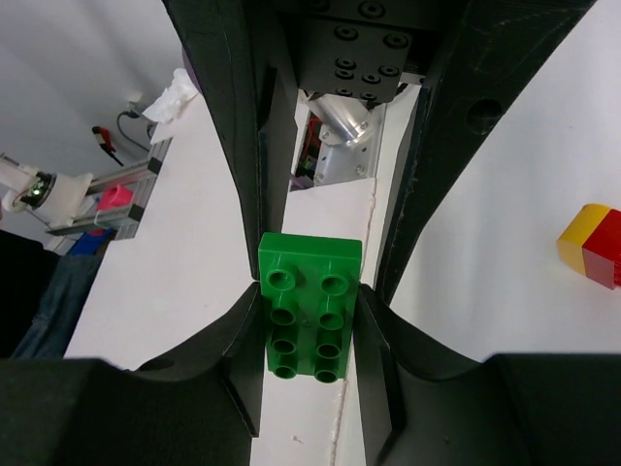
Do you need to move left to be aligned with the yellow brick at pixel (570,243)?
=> no
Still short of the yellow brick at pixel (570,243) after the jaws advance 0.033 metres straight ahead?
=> yes
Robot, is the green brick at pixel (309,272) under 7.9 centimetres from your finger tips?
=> yes
